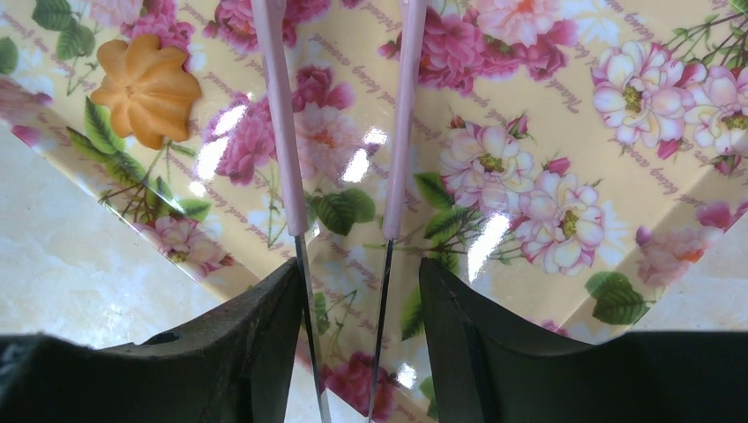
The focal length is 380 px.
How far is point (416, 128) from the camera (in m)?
0.15
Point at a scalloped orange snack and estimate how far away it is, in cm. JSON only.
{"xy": [149, 92], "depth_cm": 15.0}
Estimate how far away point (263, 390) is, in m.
0.09
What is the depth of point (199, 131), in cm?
15.6
